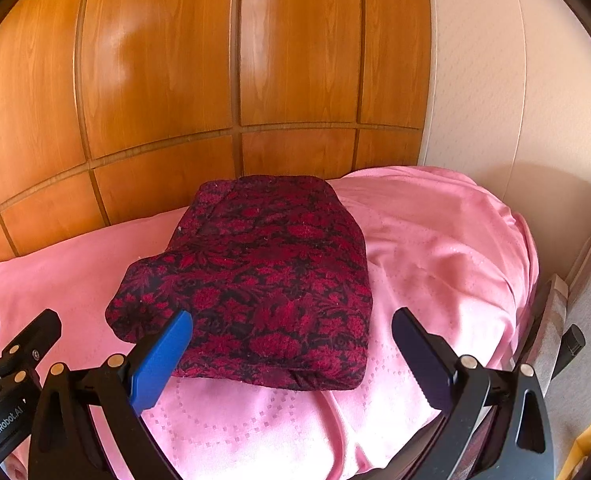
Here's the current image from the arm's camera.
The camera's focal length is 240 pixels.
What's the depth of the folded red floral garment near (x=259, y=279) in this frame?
Somewhere near 6.7 in.
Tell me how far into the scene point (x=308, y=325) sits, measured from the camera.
It's roughly 6.3 in from the lens.
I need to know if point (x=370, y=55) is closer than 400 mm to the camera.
No
